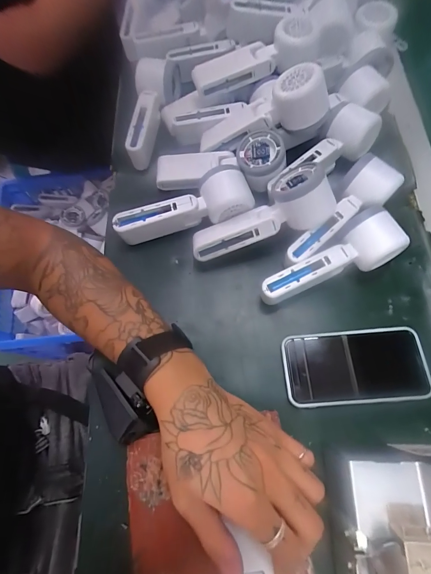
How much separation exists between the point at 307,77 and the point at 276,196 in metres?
0.14

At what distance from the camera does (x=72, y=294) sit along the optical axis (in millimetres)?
305

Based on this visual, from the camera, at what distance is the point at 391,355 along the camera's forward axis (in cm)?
46.4

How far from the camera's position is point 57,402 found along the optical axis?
444 mm

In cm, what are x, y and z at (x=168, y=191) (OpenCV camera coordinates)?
(-6.4, -12.9, 42.2)

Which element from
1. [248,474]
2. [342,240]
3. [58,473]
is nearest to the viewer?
[248,474]

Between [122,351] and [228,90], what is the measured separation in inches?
13.85

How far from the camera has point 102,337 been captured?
0.953 feet

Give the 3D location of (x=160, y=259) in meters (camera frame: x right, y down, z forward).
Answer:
(-0.068, -0.034, 0.388)

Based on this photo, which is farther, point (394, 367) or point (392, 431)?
point (394, 367)

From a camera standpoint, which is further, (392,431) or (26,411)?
(26,411)

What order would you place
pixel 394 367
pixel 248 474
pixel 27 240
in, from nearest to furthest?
pixel 248 474, pixel 27 240, pixel 394 367

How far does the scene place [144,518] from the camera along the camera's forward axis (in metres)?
0.27

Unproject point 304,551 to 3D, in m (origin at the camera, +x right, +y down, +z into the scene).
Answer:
(0.063, 0.187, 0.220)

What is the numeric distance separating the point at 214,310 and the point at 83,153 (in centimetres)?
64.6

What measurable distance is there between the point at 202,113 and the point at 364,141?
0.21 metres

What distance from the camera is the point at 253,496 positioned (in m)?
0.21

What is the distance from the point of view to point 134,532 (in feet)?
0.88

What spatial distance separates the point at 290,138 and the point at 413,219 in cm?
18.3

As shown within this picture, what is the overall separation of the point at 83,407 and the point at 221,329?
0.25 metres

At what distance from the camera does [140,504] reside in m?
0.27

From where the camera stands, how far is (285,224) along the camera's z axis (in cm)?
36.9

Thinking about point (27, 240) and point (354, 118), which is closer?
point (27, 240)
